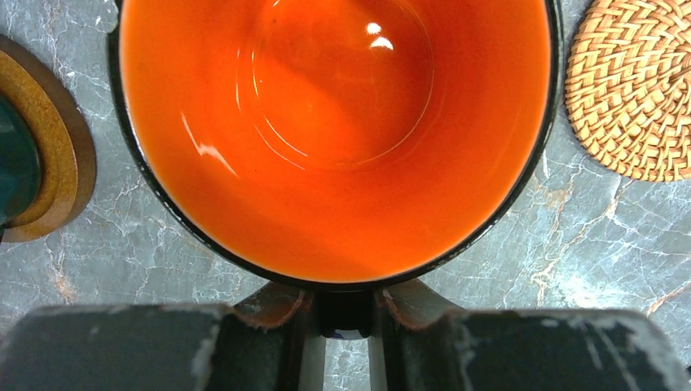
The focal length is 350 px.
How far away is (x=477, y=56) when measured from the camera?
96 mm

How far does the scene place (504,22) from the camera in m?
0.079

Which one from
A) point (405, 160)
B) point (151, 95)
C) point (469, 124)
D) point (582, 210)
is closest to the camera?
point (151, 95)

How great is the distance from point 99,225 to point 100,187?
0.92 inches

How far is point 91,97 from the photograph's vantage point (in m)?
0.170

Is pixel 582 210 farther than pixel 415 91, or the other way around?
pixel 582 210

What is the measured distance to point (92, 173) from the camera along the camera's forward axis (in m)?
0.182

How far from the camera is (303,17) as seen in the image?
5.37 inches

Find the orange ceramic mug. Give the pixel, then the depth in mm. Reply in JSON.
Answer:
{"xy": [334, 138], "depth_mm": 149}

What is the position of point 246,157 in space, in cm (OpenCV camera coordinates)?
(-3.4, -1.3, 11.5)

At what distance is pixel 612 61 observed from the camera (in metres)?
0.143

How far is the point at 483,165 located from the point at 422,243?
0.025 m

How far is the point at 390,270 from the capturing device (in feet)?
0.269

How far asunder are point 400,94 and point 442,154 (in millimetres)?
45

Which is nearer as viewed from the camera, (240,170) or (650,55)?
(240,170)

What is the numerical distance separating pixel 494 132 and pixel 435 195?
22 mm

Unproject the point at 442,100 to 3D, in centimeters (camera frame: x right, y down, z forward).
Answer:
(3.3, -3.4, 12.5)

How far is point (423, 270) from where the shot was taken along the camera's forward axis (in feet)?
0.264
